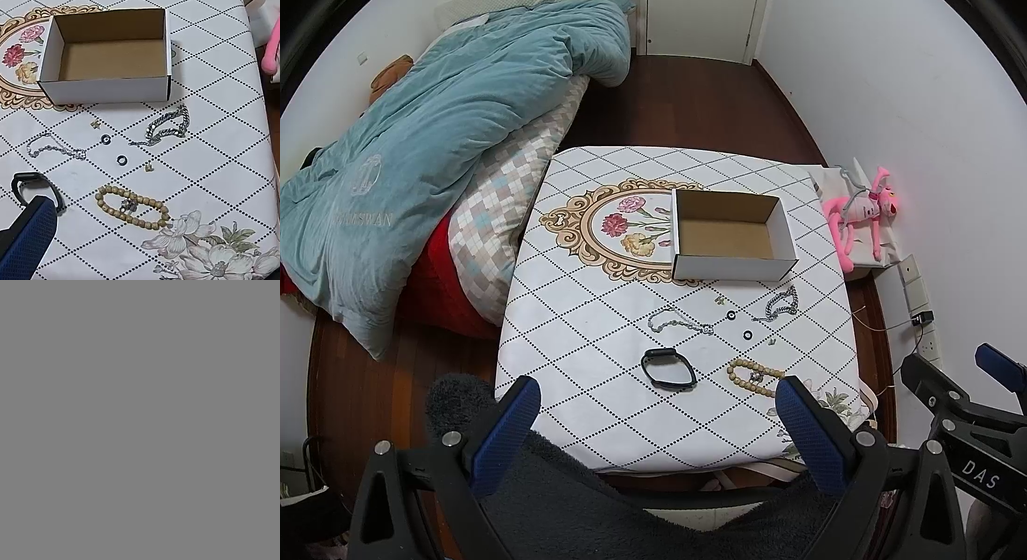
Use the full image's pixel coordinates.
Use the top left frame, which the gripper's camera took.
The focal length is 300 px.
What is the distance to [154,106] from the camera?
1.395 feet

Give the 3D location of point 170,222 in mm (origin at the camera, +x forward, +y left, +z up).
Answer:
(372, -38, -107)

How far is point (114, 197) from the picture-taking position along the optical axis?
0.39 m

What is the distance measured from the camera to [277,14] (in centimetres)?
77.0

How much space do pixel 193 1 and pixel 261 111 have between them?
0.24 meters

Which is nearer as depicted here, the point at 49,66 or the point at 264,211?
the point at 264,211

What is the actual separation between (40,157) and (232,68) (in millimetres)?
322

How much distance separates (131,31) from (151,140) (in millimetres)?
178

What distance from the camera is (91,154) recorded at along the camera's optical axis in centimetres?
40.8

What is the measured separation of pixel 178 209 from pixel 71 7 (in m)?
0.40

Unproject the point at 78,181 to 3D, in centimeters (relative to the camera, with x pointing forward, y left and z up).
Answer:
(39.7, 8.5, -5.7)

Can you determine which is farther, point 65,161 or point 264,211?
point 65,161

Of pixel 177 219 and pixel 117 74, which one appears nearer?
pixel 177 219

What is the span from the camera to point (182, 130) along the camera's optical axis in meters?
0.41

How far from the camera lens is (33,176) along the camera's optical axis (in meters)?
0.38

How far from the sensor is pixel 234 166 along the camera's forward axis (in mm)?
389

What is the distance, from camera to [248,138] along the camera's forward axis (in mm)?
400
